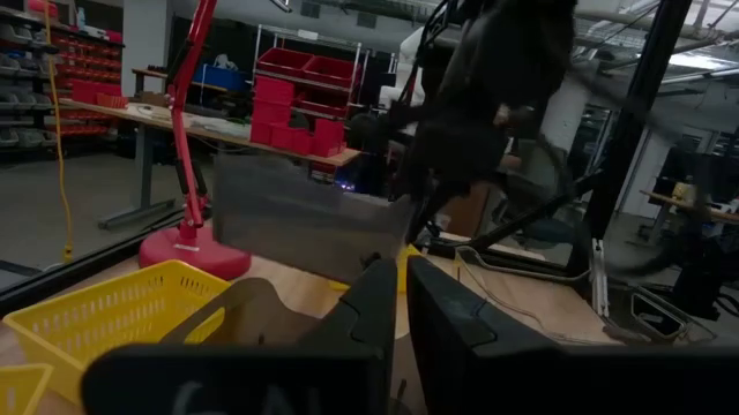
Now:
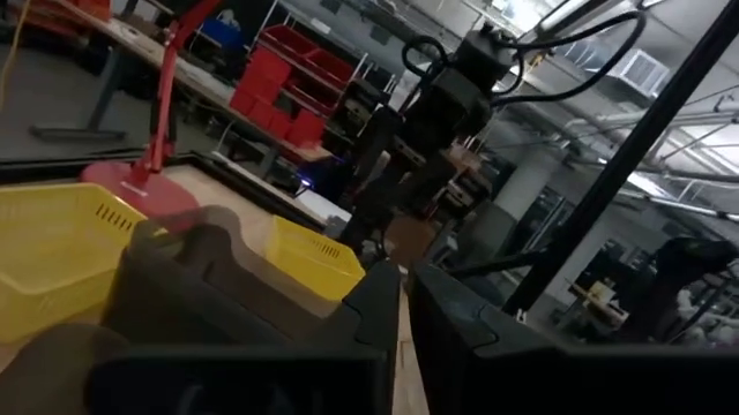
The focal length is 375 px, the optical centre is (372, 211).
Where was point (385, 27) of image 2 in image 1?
[368, 10]
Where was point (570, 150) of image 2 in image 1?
[601, 57]
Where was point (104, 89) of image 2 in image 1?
[143, 167]
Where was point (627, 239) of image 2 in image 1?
[698, 127]
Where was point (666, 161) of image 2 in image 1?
[717, 27]
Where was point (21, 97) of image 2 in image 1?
[83, 200]
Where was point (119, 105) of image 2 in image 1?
[160, 177]
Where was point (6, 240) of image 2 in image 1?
[97, 327]
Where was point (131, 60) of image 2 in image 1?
[155, 133]
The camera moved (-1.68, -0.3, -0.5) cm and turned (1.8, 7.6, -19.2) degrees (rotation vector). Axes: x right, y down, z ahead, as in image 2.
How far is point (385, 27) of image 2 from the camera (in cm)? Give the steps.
Match in image 1: (368, 10)
Lens distortion: small
Without the rotation = (368, 10) rotated by (-1.8, -7.6, 19.2) degrees = (383, 26)
Disparity in x = 383 − 385 = -2 px, too small to triangulate
Depth by eye ≈ 442.8 cm
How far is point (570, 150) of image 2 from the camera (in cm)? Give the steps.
Match in image 1: (601, 57)
Lens distortion: small
Without the rotation = (601, 57) rotated by (-1.8, -7.6, 19.2) degrees = (568, 150)
Disparity in x = 568 − 570 = -2 px, too small to triangulate
Depth by eye ≈ 458.4 cm
